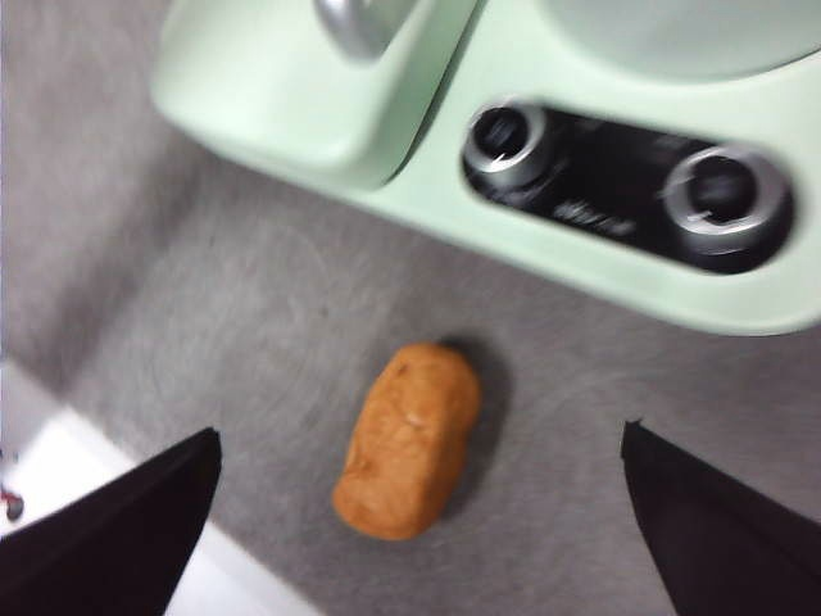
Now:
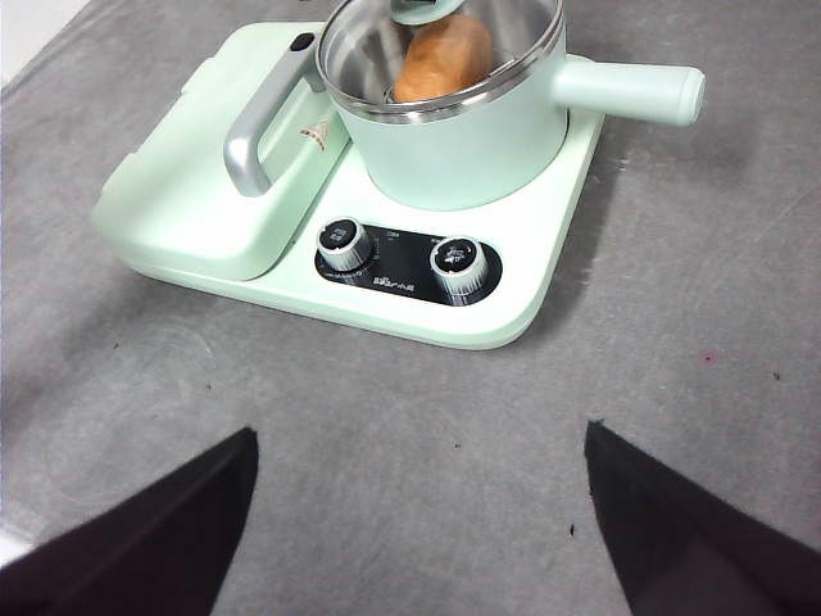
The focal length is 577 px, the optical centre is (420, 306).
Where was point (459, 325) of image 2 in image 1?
[714, 305]
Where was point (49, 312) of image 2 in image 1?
[133, 187]
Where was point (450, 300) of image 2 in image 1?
[701, 259]
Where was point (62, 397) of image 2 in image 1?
[161, 302]
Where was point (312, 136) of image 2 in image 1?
out of view
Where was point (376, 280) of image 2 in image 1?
[564, 206]
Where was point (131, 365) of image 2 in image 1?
[232, 270]
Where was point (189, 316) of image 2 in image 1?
[293, 207]
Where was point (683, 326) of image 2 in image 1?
out of view
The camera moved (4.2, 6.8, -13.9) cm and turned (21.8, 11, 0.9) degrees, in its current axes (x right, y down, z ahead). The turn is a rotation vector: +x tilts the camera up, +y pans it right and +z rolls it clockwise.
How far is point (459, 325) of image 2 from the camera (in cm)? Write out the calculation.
In image 1: (714, 305)
Lens distortion: small
Without the rotation = (714, 305) rotated by (-21.8, -11, -0.9) degrees = (601, 523)
Disparity in y = 523 − 325 = 198 px
Pixels from centre = 523 − 306 = 217 px
Depth = (focal length × move down − pixels from centre × move ahead) / disparity = (577 × 6.8 − 217 × (-13.9)) / 198 = (3923.6 − (-3016.3)) / 198 = 6939.9 / 198 = 35.0 cm
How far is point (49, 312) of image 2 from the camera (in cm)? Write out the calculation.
In image 1: (133, 187)
Lens distortion: small
Without the rotation = (133, 187) rotated by (-21.8, -11, -0.9) degrees = (-21, 415)
Disparity in y = 415 − 312 = 103 px
Pixels from centre = 415 − 306 = 109 px
Depth = (focal length × move down − pixels from centre × move ahead) / disparity = (577 × 6.8 − 109 × (-13.9)) / 103 = (3923.6 − (-1515.1)) / 103 = 5438.7 / 103 = 52.8 cm
